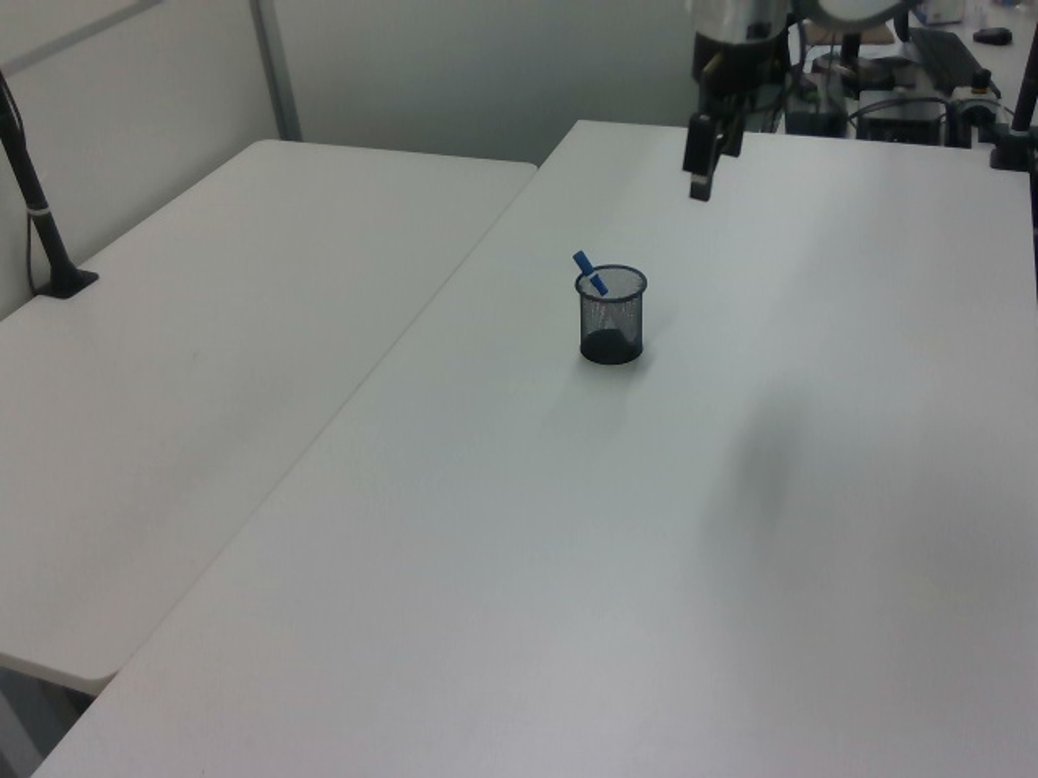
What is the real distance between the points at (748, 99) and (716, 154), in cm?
6.7
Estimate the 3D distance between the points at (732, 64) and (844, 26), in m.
0.142
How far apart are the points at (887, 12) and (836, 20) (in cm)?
3.9
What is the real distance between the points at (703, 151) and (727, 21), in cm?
12.2
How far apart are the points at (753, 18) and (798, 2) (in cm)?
8.4
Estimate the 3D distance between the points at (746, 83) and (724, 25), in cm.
6.7
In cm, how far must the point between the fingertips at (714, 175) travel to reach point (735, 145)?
4.6
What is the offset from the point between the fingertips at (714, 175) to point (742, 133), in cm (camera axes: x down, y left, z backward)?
-4.5, -3.0, -0.1
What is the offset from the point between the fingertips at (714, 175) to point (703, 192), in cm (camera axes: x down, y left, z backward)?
2.7, 2.1, 4.7
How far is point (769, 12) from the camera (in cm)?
88.3
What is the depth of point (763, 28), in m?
0.891
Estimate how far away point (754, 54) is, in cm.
91.7
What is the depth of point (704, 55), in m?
0.934
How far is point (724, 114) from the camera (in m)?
0.961
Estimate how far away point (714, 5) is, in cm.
88.7
